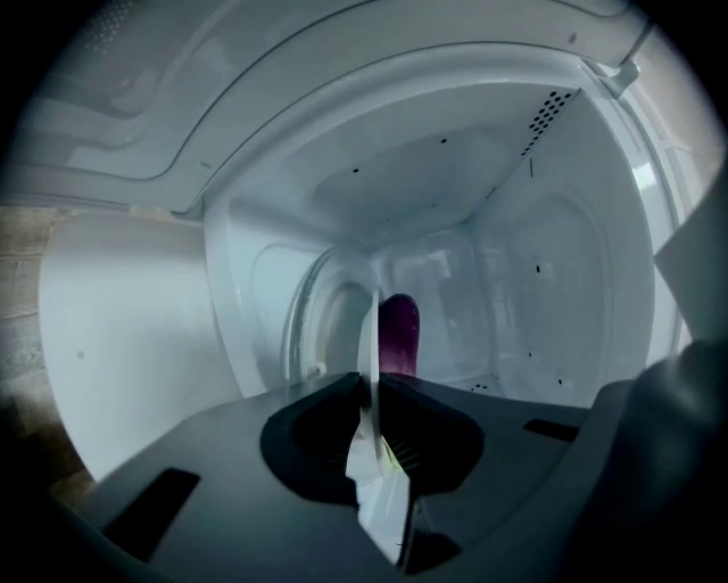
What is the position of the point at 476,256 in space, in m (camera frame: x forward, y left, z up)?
(0.247, -0.180, 0.055)

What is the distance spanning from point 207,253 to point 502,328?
0.341 m

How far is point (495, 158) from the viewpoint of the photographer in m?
0.085

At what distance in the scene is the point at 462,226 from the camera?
0.803ft

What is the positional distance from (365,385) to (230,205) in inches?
4.89

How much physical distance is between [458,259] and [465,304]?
0.078 meters

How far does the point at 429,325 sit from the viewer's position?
28.9cm

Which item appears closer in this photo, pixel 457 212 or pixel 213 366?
pixel 213 366

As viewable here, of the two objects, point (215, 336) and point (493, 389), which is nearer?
point (215, 336)

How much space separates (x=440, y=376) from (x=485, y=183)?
1.006 feet

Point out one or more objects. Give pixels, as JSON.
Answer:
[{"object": "purple eggplant", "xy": [398, 333]}]

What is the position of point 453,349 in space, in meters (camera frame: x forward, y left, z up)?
(0.277, -0.157, -0.104)

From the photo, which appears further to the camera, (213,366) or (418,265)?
(418,265)

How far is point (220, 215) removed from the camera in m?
0.068

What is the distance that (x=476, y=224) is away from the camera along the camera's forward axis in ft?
0.721

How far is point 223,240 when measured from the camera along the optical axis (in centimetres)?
7.2

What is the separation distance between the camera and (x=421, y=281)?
288 mm

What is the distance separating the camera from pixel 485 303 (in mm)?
252
